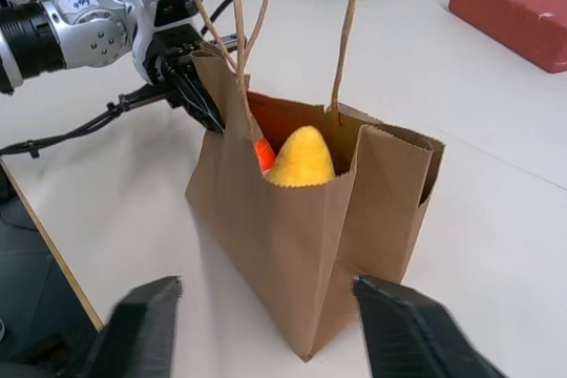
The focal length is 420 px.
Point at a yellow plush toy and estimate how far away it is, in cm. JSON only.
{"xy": [299, 158], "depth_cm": 24.4}
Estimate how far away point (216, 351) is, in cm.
28.0
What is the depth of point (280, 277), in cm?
24.4
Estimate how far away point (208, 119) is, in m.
0.300
